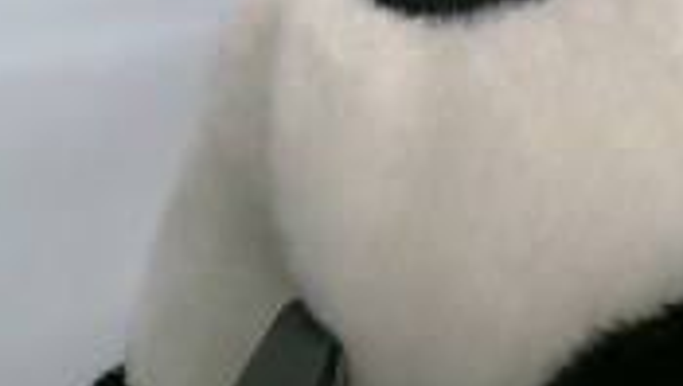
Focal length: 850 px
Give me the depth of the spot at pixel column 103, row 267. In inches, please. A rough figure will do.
Looks like 8 inches.

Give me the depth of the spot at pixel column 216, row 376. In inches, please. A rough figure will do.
Looks like 5 inches.

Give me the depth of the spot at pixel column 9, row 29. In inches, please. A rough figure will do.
Looks like 9 inches.

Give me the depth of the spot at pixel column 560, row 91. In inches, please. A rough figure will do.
Looks like 4 inches.

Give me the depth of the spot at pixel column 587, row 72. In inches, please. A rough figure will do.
Looks like 4 inches.

